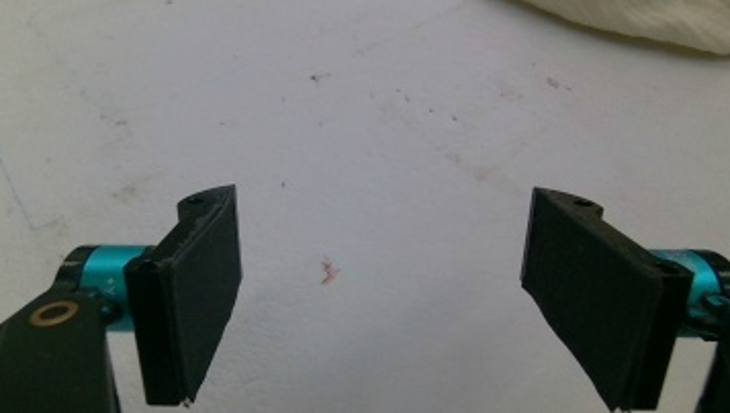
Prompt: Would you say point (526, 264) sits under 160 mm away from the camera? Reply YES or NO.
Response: YES

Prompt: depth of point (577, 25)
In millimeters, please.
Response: Roughly 323 mm.

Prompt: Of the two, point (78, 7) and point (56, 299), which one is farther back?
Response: The more distant is point (78, 7).

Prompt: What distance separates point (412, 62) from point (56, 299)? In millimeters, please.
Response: Around 257 mm, point to point.

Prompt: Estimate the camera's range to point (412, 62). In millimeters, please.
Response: Its depth is about 286 mm.

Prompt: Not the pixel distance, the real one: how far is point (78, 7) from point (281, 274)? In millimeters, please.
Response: 293 mm

